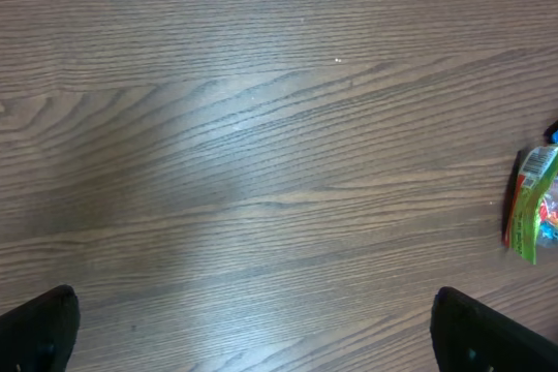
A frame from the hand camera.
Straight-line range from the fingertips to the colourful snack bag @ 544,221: forty-four centimetres.
